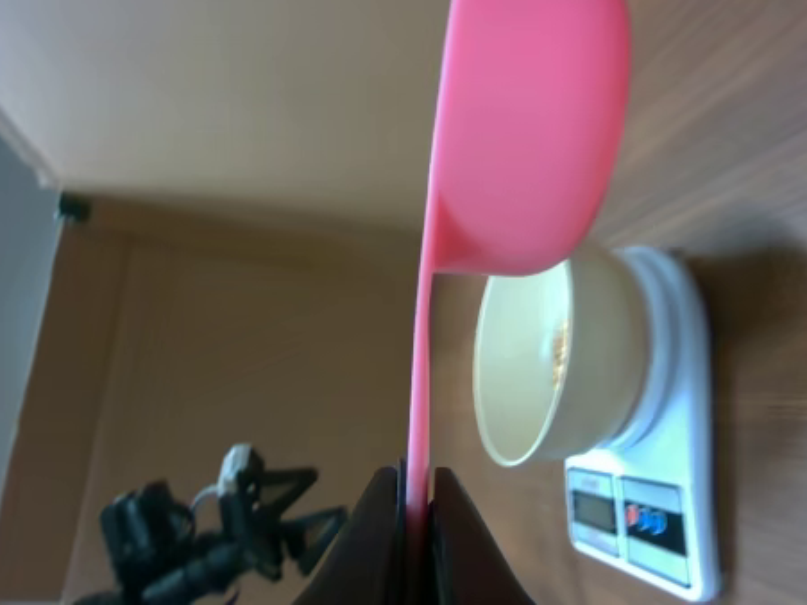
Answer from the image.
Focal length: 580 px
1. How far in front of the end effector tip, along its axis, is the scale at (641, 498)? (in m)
0.206
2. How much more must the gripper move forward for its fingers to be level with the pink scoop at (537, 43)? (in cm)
4.6
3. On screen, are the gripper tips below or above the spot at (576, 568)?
above
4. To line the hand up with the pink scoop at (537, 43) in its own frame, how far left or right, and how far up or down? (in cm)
2.2 right, 6.7 up
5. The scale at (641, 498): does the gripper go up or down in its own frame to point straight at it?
down
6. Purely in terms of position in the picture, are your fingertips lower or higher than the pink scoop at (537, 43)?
lower
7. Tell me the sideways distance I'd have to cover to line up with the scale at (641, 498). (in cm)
14.1 right
